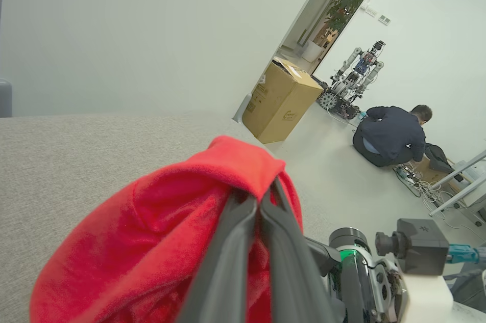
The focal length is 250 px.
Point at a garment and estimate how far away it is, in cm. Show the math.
Location: (393, 131)
Opposite edges: (362, 131), (424, 135)
Apparent size = √((424 - 362)² + (135 - 131)²) = 62 px
True size ≈ 50.4 cm
Distance = focal length × true size / apparent size = 250 × 50.4 / 62 = 203.2 cm
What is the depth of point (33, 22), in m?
0.427
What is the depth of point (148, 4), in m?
0.559
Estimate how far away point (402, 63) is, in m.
2.677
